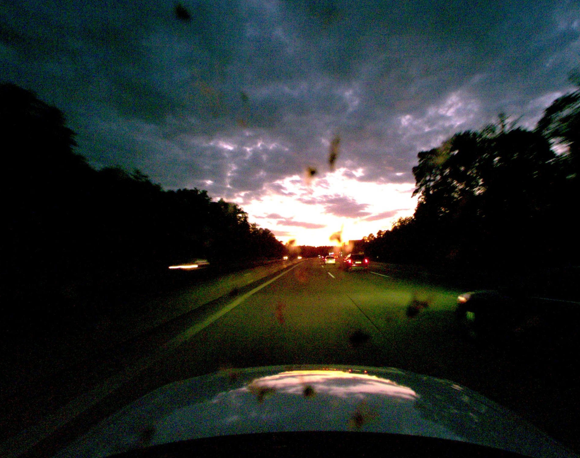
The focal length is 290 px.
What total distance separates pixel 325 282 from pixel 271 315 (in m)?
9.34

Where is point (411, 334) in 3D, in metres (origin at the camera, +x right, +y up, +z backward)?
(2.33, -2.00, -5.41)

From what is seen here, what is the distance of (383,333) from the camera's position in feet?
18.3

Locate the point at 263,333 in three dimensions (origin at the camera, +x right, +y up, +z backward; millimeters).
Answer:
(-543, -2067, -5813)

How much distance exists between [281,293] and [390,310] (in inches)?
208

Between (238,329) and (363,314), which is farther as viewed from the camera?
(363,314)

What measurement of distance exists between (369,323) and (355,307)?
6.42 feet

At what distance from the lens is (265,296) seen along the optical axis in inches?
449

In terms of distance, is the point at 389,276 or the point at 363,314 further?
the point at 389,276

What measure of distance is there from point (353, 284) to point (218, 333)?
422 inches

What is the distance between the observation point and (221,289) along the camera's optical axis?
38.2ft

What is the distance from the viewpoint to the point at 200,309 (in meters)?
8.59

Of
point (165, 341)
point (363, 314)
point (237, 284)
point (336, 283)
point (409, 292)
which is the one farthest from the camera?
point (336, 283)

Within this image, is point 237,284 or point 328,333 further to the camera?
point 237,284

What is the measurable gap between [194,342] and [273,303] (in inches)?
172

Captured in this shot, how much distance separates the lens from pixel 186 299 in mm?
8454

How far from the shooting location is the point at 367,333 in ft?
18.1

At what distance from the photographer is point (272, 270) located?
1035 inches

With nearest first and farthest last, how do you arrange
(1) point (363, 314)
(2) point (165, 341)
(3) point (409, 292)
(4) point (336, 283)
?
1. (2) point (165, 341)
2. (1) point (363, 314)
3. (3) point (409, 292)
4. (4) point (336, 283)

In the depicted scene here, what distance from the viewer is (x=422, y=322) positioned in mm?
6395

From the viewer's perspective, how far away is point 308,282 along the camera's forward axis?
1711 cm

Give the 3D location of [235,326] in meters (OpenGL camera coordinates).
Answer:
(-1.21, -2.12, -6.38)

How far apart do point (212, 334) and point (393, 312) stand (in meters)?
4.69
